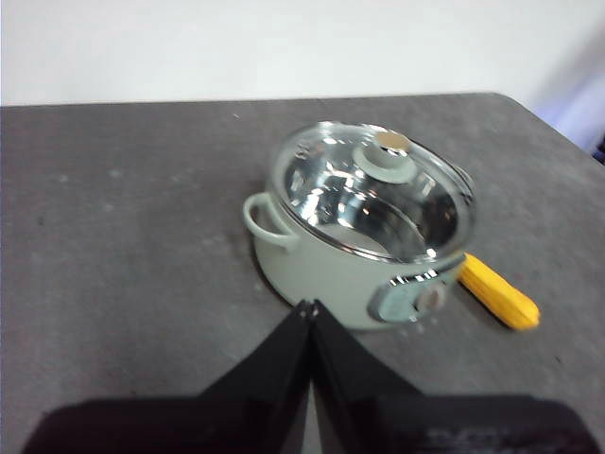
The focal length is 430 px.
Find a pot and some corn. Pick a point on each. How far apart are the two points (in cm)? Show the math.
Pot: pixel (365, 236), depth ~ 59.9 cm
Corn: pixel (497, 291), depth ~ 53.8 cm
Offset in the image plane ~ 17.1 cm
Depth offset = 59.9 - 53.8 = 6.1 cm
Straight-line distance = sqrt(offset in the image plane**2 + depth offset**2) = sqrt(17.1**2 + 6.1**2) = 18.2 cm
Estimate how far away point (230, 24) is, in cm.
73.1
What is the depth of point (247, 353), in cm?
45.1
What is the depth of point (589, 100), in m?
1.35
